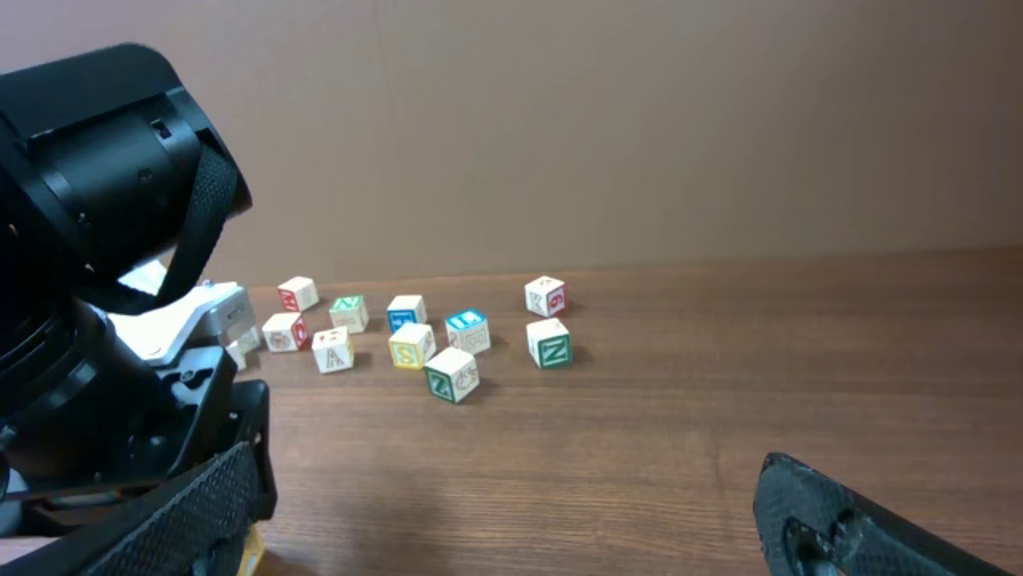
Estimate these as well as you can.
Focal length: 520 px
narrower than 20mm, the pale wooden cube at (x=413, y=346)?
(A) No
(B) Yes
A
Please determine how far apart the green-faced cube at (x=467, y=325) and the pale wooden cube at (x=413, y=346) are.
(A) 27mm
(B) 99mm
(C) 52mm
C
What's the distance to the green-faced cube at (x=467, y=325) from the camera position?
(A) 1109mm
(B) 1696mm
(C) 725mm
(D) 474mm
D
